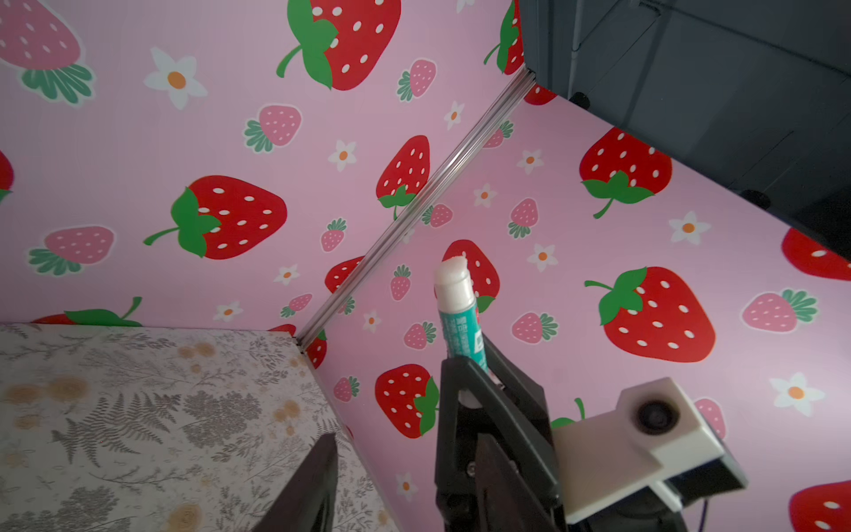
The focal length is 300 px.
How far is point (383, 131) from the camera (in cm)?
61.6
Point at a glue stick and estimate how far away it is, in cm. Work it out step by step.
Location: (459, 340)
Opposite edges: (440, 320), (477, 313)
Size in the image = √((477 − 440)² + (320 − 313)²) = 38 px
Actual size ≈ 2.1 cm
Depth = focal length × actual size ÷ size in the image = 300 × 2.1 ÷ 38 = 16.6 cm
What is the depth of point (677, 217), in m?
0.580
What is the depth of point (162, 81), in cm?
36.7
